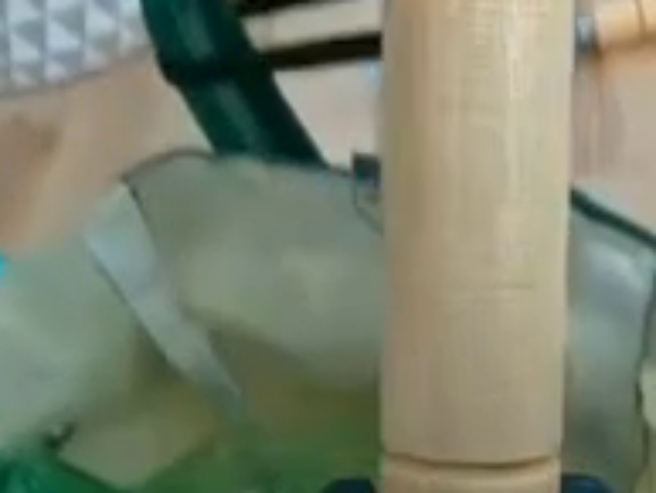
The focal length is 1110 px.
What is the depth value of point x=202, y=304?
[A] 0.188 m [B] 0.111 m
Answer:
A
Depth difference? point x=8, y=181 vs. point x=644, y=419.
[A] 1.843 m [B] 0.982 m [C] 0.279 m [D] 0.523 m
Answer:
C
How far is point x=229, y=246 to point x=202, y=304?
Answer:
0.011 m.
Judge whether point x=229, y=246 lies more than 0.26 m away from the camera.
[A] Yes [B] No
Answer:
B
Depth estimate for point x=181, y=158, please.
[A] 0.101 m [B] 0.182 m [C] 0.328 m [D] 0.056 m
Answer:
B
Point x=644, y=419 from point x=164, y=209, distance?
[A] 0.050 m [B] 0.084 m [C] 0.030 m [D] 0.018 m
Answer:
B
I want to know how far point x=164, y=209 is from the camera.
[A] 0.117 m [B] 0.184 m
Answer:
B
